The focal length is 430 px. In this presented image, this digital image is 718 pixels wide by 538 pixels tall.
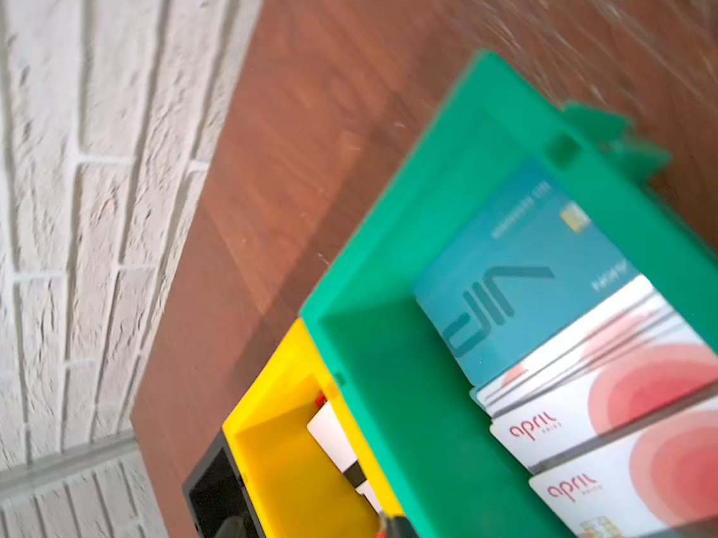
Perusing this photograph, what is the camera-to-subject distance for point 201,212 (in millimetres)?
432

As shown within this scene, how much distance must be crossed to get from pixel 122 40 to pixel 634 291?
324 mm

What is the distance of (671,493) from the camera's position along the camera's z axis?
0.480 feet

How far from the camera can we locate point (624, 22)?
17.1 centimetres

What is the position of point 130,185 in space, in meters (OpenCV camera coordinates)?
(-0.206, -0.069, 0.375)

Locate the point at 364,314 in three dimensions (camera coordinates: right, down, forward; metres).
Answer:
(0.002, 0.020, 0.195)

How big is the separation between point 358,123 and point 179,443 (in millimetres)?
506

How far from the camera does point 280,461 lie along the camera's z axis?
0.864 feet

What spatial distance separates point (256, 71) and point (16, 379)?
0.46 meters

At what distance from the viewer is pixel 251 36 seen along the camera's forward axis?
1.115 feet

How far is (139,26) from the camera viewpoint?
0.29m

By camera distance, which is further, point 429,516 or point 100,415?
point 100,415

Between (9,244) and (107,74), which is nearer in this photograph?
(107,74)

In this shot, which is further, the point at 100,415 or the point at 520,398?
the point at 100,415

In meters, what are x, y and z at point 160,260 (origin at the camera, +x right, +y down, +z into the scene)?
(-0.226, -0.008, 0.472)

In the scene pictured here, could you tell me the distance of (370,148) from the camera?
0.27m

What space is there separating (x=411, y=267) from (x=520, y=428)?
0.247 feet

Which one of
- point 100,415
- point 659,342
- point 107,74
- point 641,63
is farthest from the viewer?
point 100,415

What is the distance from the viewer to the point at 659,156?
157 mm

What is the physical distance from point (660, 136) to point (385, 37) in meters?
0.14

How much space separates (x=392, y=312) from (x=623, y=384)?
9.2 cm

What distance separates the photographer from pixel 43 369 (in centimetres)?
50.4

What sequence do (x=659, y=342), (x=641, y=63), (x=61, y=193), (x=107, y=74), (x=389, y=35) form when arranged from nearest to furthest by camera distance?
(x=659, y=342), (x=641, y=63), (x=389, y=35), (x=107, y=74), (x=61, y=193)
